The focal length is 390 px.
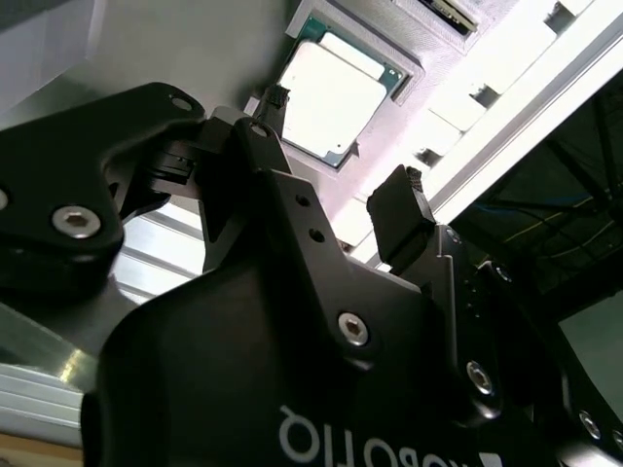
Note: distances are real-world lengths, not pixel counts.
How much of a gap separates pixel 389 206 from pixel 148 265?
17.7cm

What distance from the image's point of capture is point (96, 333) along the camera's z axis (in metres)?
0.06

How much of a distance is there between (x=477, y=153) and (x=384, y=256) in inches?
3.95

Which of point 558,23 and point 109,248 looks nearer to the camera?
point 109,248

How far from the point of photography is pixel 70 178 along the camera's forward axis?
6.9cm

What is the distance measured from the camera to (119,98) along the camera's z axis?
0.09m

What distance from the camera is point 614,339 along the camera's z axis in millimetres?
1045

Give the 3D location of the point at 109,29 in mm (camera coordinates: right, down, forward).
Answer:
(-84, -85, 160)

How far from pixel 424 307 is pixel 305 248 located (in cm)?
3.7

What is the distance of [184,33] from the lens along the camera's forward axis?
16.1cm

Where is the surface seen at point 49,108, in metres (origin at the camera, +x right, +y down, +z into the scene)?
(-0.126, -0.060, 0.184)

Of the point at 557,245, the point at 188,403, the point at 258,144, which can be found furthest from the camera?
the point at 557,245

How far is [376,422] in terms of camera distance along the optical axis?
0.215 feet

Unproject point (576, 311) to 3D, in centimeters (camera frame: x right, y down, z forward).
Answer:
(77.2, 23.0, 110.2)

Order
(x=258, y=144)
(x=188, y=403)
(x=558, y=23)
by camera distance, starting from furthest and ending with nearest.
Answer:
(x=558, y=23) → (x=258, y=144) → (x=188, y=403)

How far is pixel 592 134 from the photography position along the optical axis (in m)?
1.06

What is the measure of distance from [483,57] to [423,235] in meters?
0.10

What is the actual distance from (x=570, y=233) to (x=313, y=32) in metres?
1.50

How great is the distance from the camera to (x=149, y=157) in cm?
10.0

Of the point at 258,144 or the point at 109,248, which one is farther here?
the point at 258,144

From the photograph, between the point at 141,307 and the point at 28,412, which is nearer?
the point at 141,307

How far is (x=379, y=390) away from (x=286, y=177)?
0.178 ft

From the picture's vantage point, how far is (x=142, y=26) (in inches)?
6.28
